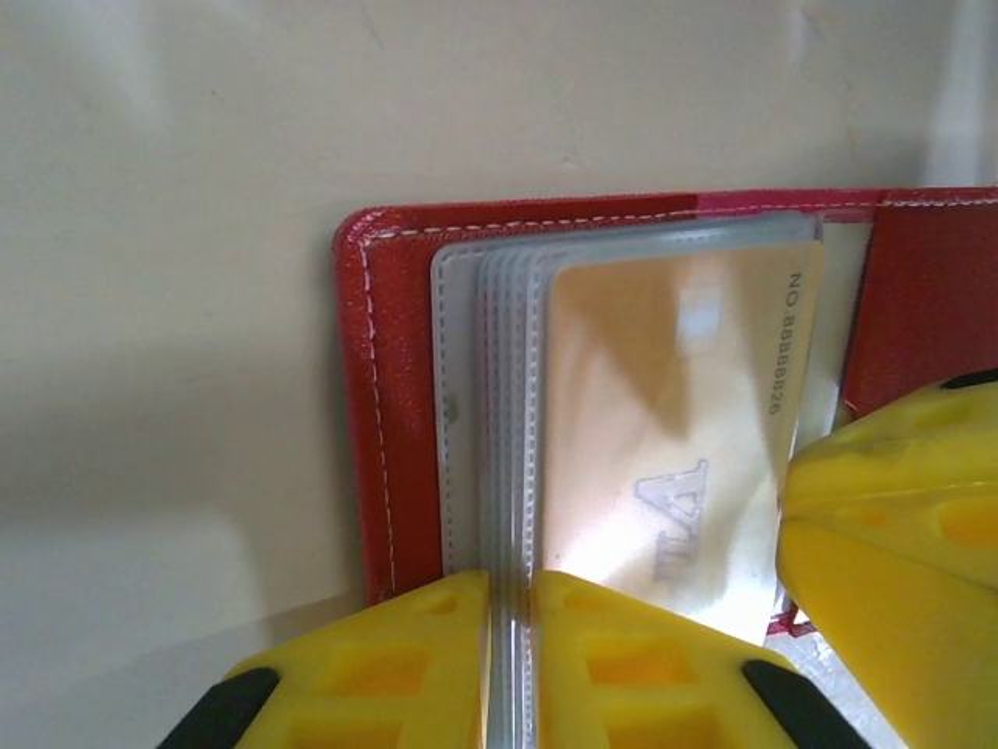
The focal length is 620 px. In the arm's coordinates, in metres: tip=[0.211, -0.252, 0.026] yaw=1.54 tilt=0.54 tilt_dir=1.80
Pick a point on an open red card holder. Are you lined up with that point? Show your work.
Open red card holder: pixel (384, 406)
Going straight down, the gripper lands at: (509, 601)
Error right in the image ≈ -0.016 m
Error up in the image ≈ 0.035 m
Image right, in the arm's axes = (cos(yaw), sin(yaw)) = (cos(1.54), sin(1.54)) = (0.031, 1.000)
Image up, in the arm's axes = (-sin(yaw), cos(yaw)) = (-1.000, 0.031)
Move = error right * image right + error up * image up = -0.016 * (0.031, 1.000) + 0.035 * (-1.000, 0.031) = (-0.035, -0.015) m
Target = tip + move = (0.211, -0.252) + (-0.035, -0.015) = (0.176, -0.267) m
Distance to move = sqrt((-0.035)^2 + (-0.015)^2) = 0.038 m
Lined up (within 0.02 m)? 0.038 >= 0.02, so no
